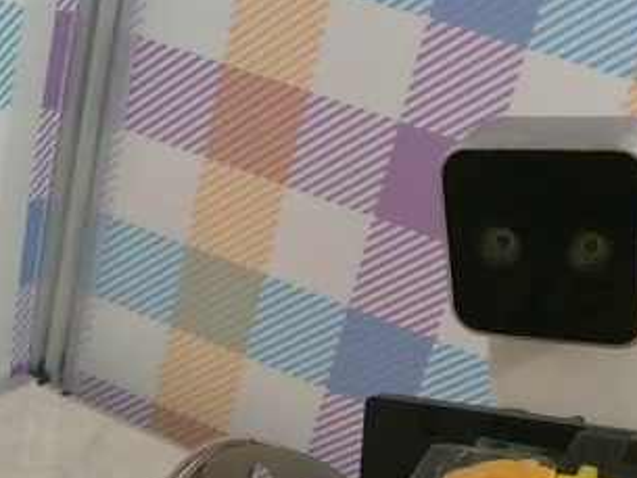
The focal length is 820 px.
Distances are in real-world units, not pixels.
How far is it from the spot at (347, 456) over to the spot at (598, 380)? 64.7 cm.
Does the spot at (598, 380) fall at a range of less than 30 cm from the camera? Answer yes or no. Yes.
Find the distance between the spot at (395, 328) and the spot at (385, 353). 2.7 cm.
